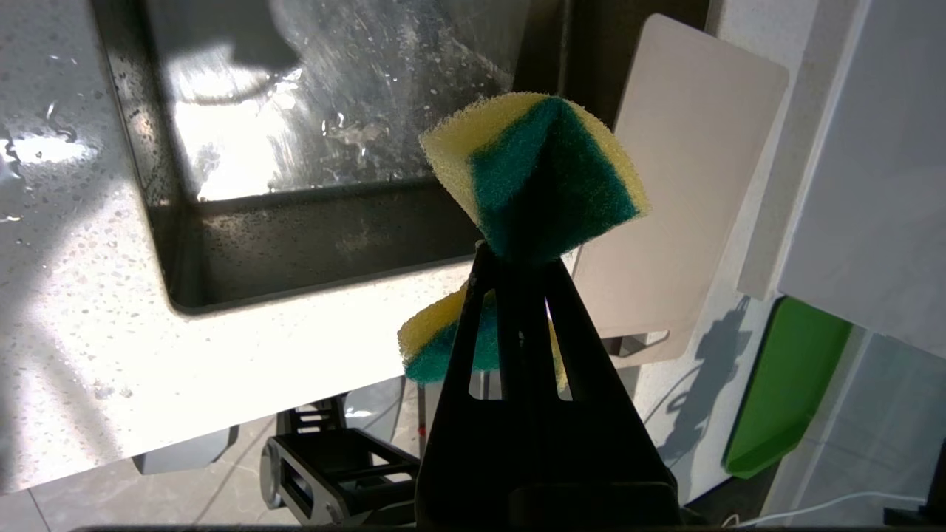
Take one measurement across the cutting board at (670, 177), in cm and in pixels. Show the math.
True size: about 32.8 cm
Opposite edges: (614, 336), (720, 40)
Size in pixels = sqrt((720 - 614)^2 + (336 - 40)^2) = 314 px
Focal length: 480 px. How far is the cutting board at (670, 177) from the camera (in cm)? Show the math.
Distance from the camera = focal length * true size / size in pixels = 480 * 32.8 / 314 = 50.1 cm
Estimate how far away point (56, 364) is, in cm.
29.6
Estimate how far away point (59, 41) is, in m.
0.244
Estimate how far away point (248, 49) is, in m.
0.475
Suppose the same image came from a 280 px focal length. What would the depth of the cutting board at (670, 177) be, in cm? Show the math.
Distance from the camera = focal length * true size / size in pixels = 280 * 32.8 / 314 = 29.2 cm
